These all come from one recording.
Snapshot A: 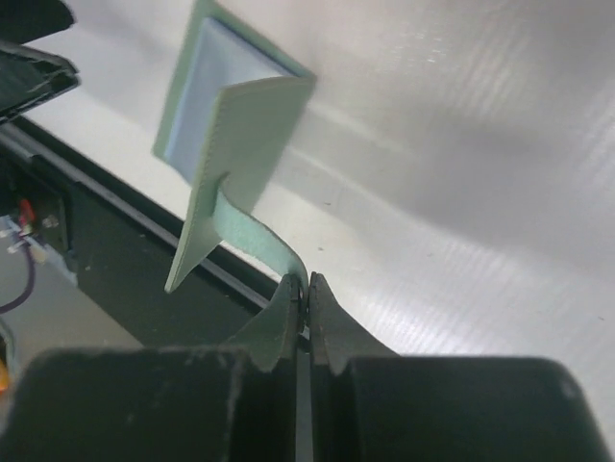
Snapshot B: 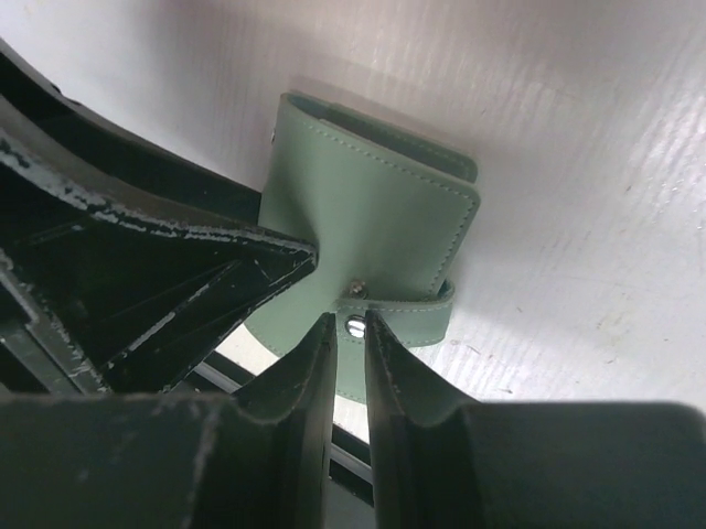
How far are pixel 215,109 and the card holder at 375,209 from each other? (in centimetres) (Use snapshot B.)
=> Around 8.7 centimetres, point to point.
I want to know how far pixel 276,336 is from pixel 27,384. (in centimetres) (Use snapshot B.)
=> Close to 10.1 centimetres.
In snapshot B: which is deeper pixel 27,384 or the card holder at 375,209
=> The card holder at 375,209 is further away.
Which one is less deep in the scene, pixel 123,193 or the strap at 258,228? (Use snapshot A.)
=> The strap at 258,228, by the look of it.
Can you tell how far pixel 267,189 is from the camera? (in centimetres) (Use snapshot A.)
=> It's roughly 23.3 centimetres from the lens.
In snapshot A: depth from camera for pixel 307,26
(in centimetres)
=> The depth is 18.8 centimetres.
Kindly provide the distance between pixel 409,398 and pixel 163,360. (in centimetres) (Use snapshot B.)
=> I'd say 8.7 centimetres.
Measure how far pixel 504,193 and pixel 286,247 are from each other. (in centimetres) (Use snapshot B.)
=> I get 7.8 centimetres.
